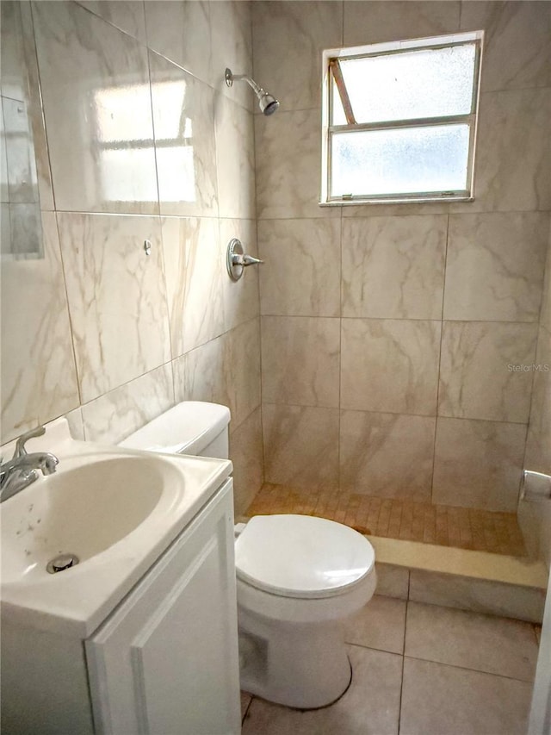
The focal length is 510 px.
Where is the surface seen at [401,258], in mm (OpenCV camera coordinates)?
(560, -482, 2258)

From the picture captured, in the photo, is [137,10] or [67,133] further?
[137,10]

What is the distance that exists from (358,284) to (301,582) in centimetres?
138

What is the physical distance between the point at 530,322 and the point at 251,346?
48.5 inches

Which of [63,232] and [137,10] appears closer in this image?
[63,232]

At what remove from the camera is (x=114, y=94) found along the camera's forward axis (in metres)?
1.30

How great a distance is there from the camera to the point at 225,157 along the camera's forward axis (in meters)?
2.02

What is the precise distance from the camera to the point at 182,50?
5.34 ft

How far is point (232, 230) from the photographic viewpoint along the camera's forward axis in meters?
2.11

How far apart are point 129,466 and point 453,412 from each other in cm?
168

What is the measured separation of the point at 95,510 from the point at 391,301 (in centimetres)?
164

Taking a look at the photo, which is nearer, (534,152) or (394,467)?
(534,152)

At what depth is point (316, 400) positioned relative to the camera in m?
2.54

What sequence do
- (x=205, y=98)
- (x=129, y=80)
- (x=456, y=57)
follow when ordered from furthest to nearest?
(x=456, y=57) > (x=205, y=98) > (x=129, y=80)

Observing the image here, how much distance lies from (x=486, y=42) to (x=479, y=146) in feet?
1.23

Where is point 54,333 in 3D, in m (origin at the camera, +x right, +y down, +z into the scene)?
(-0.50, -0.08, 1.15)

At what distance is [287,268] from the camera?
2.41 meters

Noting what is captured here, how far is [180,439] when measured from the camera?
1.40 m

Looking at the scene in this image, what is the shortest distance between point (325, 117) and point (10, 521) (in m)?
2.04

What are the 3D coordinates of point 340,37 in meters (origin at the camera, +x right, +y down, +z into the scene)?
(0.27, -1.38, 2.12)

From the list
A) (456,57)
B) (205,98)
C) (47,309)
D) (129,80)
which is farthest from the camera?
(456,57)

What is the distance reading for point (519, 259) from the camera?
6.93ft

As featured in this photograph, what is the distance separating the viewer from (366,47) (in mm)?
2137
